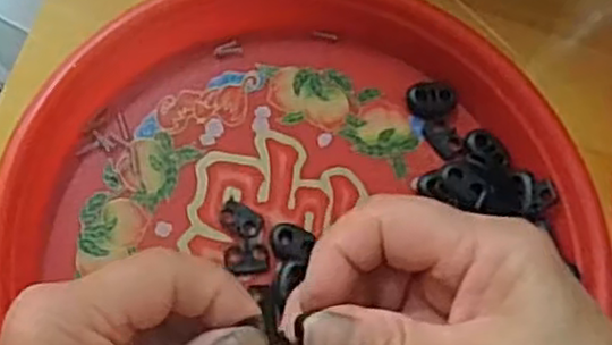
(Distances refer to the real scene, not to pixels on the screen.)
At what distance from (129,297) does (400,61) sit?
187mm

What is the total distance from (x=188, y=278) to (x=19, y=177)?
10.6 centimetres

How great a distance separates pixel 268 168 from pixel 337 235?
9.6 cm

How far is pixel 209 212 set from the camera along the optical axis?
34.2 cm

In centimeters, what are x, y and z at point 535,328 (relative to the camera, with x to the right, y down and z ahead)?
(6.1, 4.2, 23.7)

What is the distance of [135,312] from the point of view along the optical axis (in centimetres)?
23.4

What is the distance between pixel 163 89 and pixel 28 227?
8.3 centimetres

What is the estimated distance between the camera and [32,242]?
1.043 ft

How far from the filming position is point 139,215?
33.7 centimetres

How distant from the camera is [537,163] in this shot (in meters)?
0.356

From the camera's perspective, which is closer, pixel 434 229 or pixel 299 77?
pixel 434 229

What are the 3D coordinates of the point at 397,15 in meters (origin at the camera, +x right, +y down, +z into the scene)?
(0.039, -0.069, 0.363)

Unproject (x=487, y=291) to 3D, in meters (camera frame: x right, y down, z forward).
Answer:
(0.051, 0.033, 0.249)

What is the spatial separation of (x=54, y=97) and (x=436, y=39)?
0.165 metres

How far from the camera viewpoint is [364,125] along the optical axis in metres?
0.363

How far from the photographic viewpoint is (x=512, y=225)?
0.258 m

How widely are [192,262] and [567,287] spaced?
4.18 inches

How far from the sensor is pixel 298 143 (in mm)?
356

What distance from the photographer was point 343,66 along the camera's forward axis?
0.370 meters
